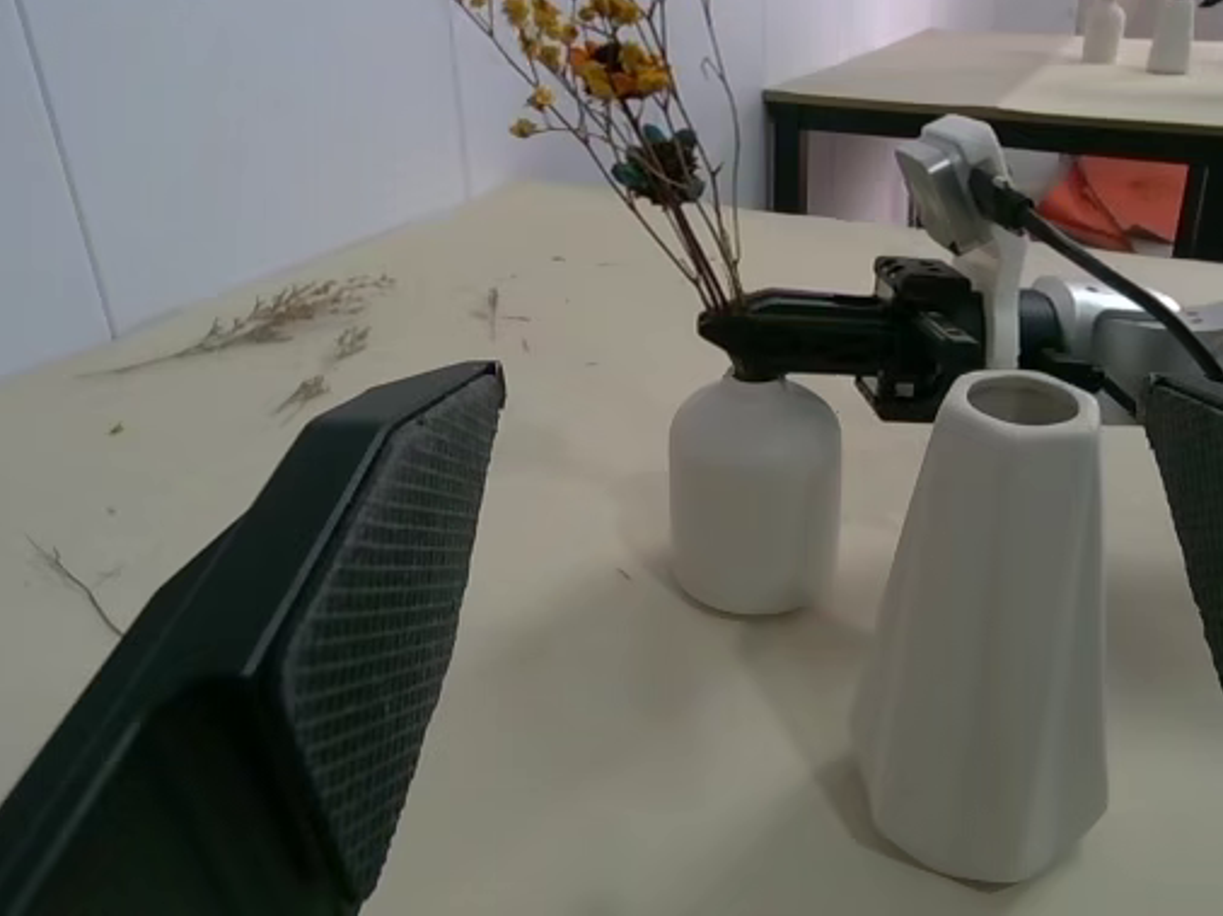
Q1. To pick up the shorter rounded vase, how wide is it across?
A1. 6.7 centimetres

